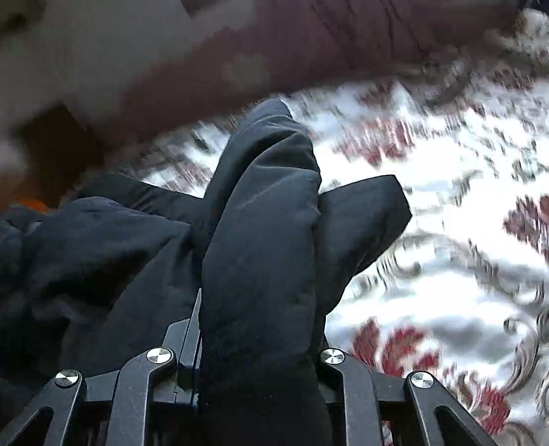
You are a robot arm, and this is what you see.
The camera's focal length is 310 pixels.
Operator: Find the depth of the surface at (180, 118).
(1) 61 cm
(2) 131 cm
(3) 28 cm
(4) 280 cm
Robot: 2
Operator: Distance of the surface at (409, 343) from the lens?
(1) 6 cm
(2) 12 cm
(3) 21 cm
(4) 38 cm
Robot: 3
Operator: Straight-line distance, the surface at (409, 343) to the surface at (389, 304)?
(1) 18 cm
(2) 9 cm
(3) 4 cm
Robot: 3
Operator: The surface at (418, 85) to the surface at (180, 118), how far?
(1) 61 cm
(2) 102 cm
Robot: 2
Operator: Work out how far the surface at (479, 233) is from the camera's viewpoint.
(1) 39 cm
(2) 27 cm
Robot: 2
